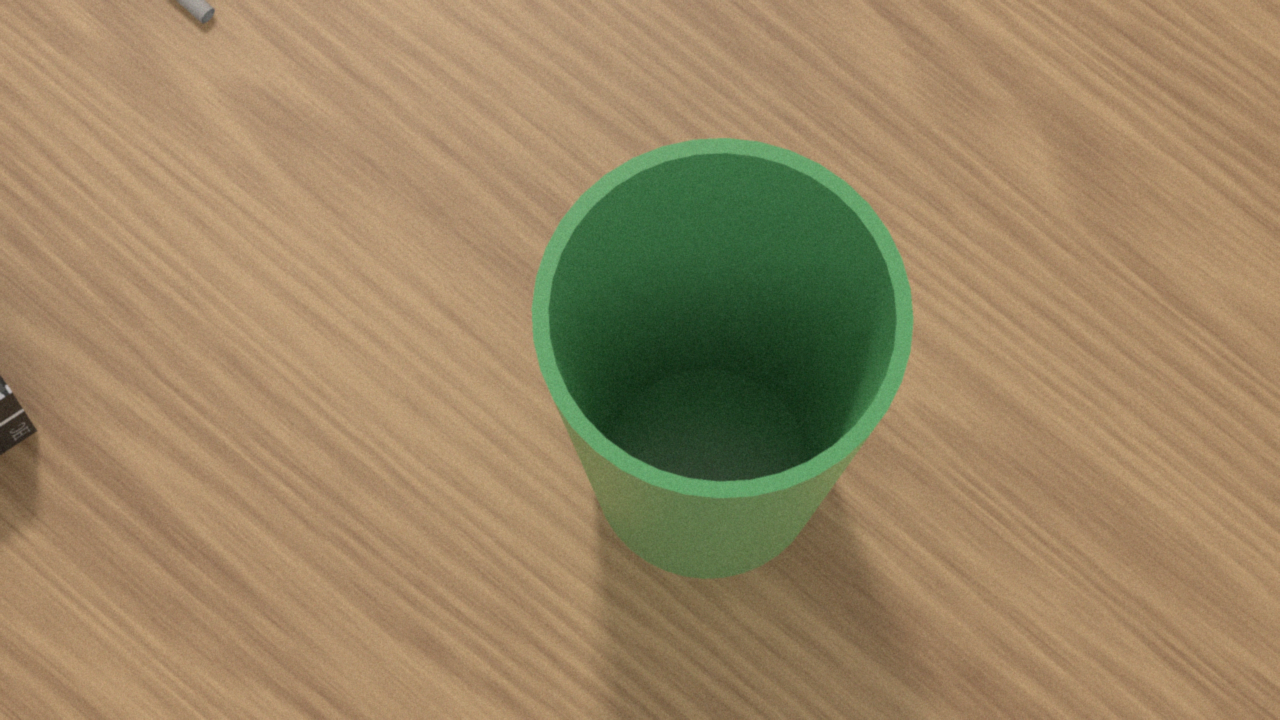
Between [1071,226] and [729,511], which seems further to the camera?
[1071,226]

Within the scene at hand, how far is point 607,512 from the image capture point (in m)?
0.573

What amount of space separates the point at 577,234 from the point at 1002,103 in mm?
148

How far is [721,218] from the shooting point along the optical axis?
541 mm

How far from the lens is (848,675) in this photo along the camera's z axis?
23.11 inches

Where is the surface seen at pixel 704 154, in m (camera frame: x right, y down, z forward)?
(0.012, -0.037, 0.518)

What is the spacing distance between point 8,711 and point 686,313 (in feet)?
0.526

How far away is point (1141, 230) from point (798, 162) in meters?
0.129

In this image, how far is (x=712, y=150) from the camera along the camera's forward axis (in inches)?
20.41

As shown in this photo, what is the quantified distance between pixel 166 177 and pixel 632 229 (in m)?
0.134

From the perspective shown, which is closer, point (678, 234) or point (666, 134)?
point (678, 234)

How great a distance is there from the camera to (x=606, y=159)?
62.3 centimetres

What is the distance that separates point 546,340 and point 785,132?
0.447 feet

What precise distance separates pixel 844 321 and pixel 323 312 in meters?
0.125

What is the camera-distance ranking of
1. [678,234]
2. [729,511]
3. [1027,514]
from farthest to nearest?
[1027,514], [678,234], [729,511]

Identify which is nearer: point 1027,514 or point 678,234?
point 678,234

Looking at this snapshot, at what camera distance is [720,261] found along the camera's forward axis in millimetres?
558

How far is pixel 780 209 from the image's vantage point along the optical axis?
533mm

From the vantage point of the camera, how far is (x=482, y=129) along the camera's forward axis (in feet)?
2.051

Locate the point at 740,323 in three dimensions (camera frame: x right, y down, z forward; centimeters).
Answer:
(2.0, -0.7, 58.1)

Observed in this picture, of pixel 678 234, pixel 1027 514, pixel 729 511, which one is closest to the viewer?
pixel 729 511

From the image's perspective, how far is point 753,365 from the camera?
0.596 metres

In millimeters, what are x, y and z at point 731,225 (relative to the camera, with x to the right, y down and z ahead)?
(17, -26, 543)
